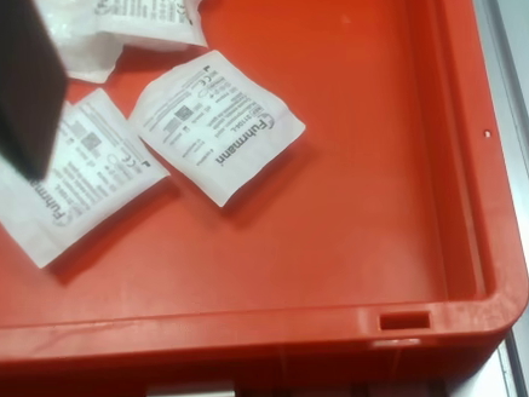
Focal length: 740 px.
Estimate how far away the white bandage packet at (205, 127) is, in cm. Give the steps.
True size ≈ 6.8 cm
Endpoints: (171, 162), (252, 81)
Size in pixels = sqrt((252 - 171)^2 + (162 - 81)^2) = 115 px
Distance from the camera = focal length * true size / size in pixels = 740 * 6.8 / 115 = 43.8 cm
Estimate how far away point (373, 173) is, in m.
0.436
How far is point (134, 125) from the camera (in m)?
0.423
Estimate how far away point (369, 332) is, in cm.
31.4
